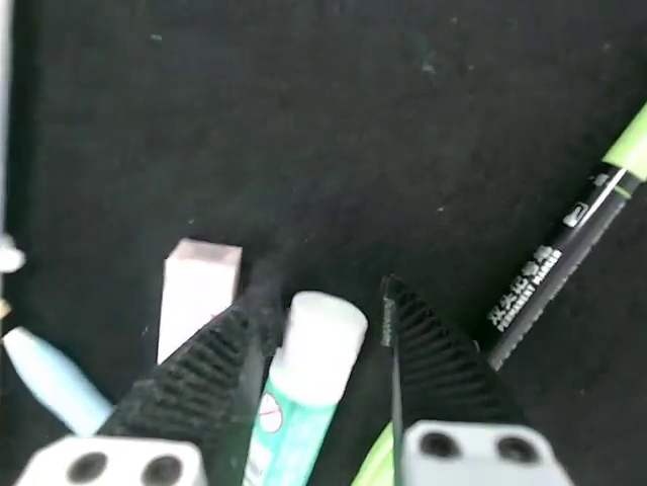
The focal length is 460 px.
Operator: What's the camera depth reading for the pale eraser @ <197, 289> (cm)? Roughly is fine. Just the number.
Robot: 12
Operator: What's the camera depth reading for the teal glue stick @ <308, 358> (cm)? Roughly is fine. Just the number.
Robot: 12
Operator: What's the camera depth reading for the green-and-black marker @ <566, 244> (cm)? Roughly is fine. Just the number.
Robot: 12
